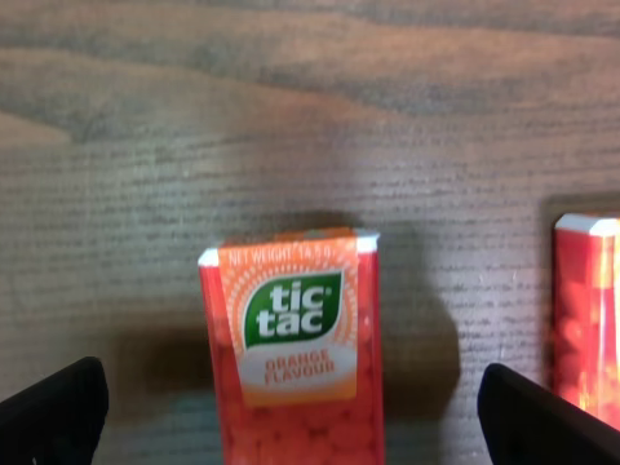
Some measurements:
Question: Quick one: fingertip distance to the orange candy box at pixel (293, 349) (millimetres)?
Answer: 13 mm

